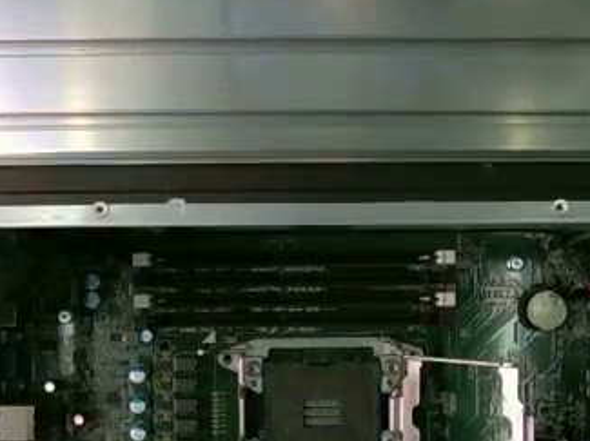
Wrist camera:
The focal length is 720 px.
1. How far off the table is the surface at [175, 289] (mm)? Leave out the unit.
20
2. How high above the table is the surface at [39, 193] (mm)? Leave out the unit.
167
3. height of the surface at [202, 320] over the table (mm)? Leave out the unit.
17
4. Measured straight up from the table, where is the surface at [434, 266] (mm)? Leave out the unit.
27
